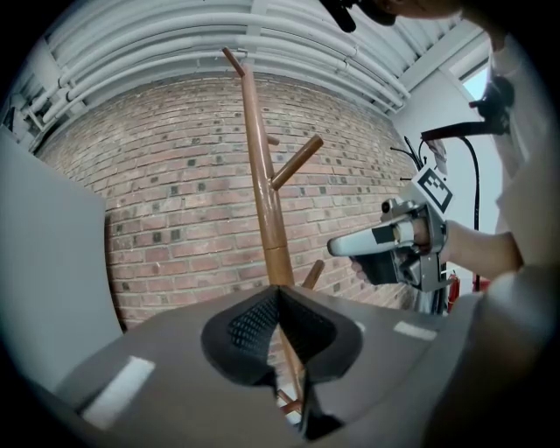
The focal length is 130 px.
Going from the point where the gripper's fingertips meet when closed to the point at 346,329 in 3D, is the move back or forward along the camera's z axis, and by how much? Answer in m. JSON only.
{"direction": "back", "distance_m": 0.064}

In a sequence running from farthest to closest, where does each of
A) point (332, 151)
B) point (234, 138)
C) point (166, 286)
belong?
point (332, 151), point (234, 138), point (166, 286)

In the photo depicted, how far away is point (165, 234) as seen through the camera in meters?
0.400

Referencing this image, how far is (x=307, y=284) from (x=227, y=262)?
0.347 metres

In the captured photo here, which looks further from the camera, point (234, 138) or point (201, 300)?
point (234, 138)

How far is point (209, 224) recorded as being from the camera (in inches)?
17.80

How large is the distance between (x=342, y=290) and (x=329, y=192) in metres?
0.482

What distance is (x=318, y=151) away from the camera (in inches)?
25.69

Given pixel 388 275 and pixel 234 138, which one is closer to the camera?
pixel 388 275

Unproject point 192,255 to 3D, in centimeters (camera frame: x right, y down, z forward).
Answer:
(-30.7, 12.0, 41.7)

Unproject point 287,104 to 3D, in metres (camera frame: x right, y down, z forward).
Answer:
(0.060, -0.753, 0.674)

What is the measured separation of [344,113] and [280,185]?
121.8cm

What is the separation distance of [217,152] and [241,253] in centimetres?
43.7

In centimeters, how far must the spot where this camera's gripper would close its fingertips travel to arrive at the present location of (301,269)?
43.8

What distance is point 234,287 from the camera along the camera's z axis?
1.437ft

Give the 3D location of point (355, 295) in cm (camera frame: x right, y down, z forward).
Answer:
(39.9, 37.5, 57.1)

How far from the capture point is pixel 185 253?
411 mm

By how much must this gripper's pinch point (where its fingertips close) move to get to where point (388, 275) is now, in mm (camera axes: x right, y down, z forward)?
(148, 21, 36)

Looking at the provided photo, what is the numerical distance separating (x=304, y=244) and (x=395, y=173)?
1120 millimetres

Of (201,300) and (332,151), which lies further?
(332,151)

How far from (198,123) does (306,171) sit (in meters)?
0.590

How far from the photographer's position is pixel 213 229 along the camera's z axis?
0.454m

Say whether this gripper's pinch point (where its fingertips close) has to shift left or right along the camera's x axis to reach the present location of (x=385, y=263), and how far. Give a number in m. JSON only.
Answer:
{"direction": "right", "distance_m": 0.138}

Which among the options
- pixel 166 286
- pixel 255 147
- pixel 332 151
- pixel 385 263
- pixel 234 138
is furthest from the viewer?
pixel 332 151

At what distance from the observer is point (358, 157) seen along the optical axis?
29.67 inches

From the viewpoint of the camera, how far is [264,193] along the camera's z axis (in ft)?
0.554

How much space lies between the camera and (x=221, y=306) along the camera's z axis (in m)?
0.065
